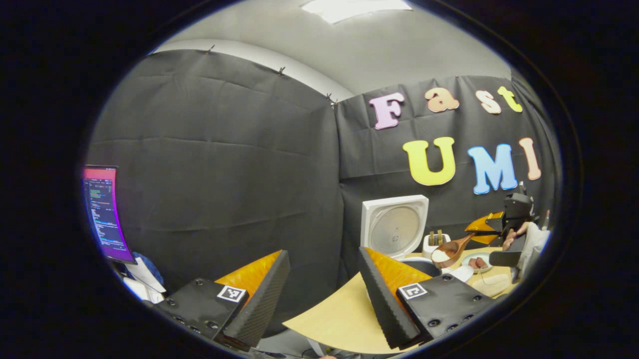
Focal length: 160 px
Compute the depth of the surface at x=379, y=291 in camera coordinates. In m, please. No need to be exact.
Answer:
0.07 m
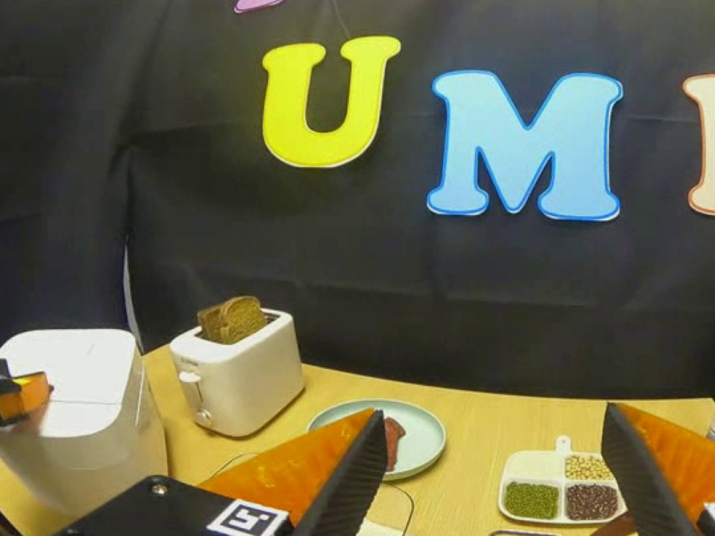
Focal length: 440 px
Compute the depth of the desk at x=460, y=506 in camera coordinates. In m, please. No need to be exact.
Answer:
0.43 m
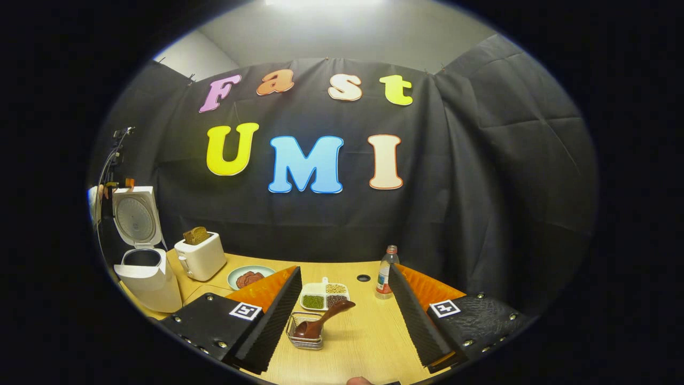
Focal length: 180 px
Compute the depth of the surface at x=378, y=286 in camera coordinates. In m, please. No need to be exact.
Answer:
0.44 m
